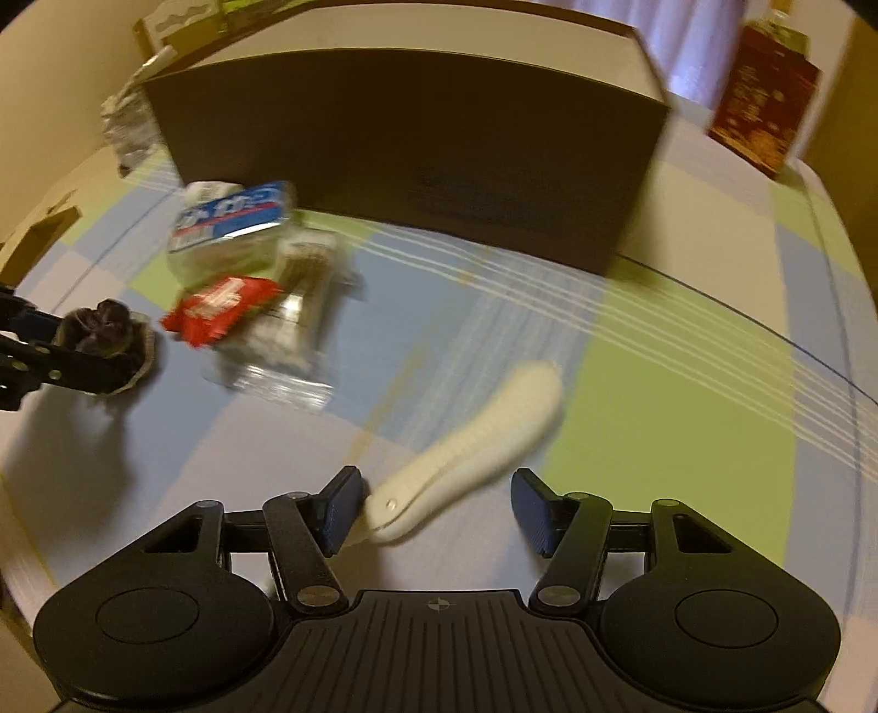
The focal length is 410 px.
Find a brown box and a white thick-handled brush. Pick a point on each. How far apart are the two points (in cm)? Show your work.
Brown box: pixel (412, 143), depth ≈ 19.2 cm
White thick-handled brush: pixel (478, 439), depth ≈ 14.6 cm
Difference in the image plane ≈ 14.9 cm
Depth difference = 19.2 - 14.6 = 4.6 cm
Straight-line distance = √(difference in the image plane² + depth difference²) = √(14.9² + 4.6²) = 15.6 cm
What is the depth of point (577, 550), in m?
0.071
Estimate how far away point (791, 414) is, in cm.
18.2
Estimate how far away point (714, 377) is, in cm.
19.5
